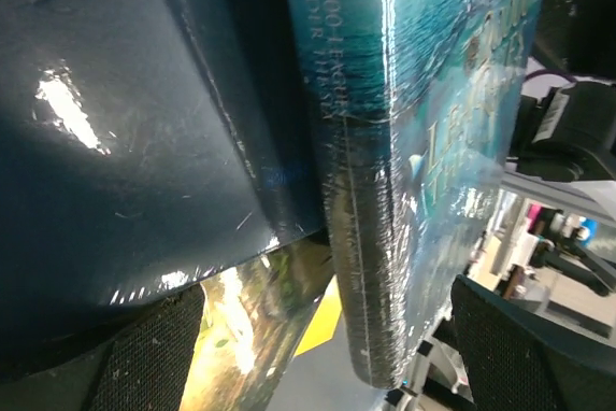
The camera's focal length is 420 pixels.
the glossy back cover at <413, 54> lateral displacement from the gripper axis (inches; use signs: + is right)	+1
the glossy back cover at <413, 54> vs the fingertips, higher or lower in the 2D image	higher
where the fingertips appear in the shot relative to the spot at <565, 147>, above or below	below
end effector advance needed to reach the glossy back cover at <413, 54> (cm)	2
